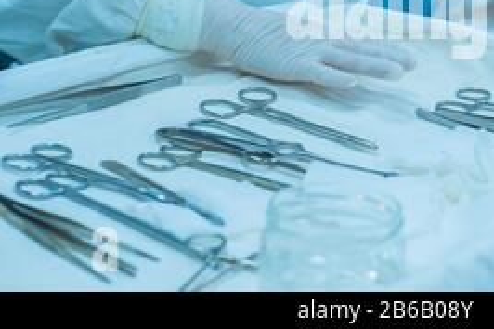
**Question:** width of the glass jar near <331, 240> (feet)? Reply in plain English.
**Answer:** It's about 0.3 feet across.

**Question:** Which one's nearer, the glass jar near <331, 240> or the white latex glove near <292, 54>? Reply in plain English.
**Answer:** The glass jar.

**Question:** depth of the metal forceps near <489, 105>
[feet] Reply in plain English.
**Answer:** Depth: 4.9 feet.

